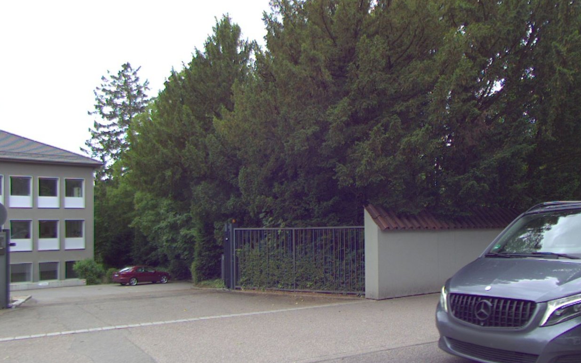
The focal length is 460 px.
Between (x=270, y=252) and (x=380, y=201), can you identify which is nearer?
(x=380, y=201)

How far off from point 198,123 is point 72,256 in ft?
102

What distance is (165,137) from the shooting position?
14677 millimetres

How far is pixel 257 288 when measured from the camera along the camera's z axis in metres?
11.5

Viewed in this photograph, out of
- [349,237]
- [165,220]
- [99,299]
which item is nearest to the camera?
[99,299]

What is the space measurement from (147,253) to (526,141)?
165 feet

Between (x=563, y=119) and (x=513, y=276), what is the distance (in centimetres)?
743

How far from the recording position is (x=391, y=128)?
32.2 ft

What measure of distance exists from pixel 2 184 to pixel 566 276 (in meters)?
43.5

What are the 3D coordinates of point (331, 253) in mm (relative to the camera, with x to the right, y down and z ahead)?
(992, 1656, 10981)

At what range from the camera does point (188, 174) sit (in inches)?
686

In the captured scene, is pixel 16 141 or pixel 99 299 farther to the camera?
pixel 16 141

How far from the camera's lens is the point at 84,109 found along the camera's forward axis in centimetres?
6002

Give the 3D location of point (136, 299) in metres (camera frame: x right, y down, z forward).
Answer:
(-3.42, 2.51, 10.18)

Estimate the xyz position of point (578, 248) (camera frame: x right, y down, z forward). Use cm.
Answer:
(333, 74, 524)

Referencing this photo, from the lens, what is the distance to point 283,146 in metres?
10.3

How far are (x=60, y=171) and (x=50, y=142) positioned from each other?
382 cm

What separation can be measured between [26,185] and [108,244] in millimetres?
20172

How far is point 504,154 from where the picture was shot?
35.2ft

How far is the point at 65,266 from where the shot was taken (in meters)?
45.3

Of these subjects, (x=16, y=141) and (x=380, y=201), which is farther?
(x=16, y=141)

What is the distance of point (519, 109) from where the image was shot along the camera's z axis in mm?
12191

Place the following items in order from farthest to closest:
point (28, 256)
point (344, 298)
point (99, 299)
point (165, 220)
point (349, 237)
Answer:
point (28, 256) → point (165, 220) → point (349, 237) → point (99, 299) → point (344, 298)
